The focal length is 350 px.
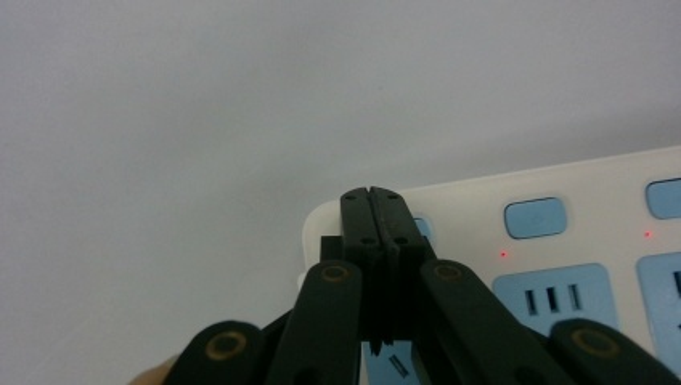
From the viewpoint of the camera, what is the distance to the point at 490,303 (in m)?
0.06

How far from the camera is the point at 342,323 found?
0.06 m

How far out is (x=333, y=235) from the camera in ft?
0.32

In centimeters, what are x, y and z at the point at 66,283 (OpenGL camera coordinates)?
(-12.3, -4.1, -15.5)

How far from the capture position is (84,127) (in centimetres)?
16.1

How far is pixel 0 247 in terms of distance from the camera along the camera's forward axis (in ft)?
0.52

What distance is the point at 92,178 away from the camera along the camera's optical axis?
0.519 ft

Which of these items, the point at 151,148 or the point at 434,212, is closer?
the point at 434,212

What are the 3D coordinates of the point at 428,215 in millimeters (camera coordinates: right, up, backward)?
(28, -7, -112)

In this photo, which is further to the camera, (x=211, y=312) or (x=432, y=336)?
(x=211, y=312)

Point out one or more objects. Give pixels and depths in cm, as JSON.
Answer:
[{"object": "blue switch button", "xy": [535, 217], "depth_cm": 10.8}]

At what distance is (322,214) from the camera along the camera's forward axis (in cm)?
10.5

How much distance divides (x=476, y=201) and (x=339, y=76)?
3.12 inches

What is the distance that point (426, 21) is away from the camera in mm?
148

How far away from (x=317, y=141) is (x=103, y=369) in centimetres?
13.5

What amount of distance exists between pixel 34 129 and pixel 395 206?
0.577ft

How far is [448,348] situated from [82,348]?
0.17 metres
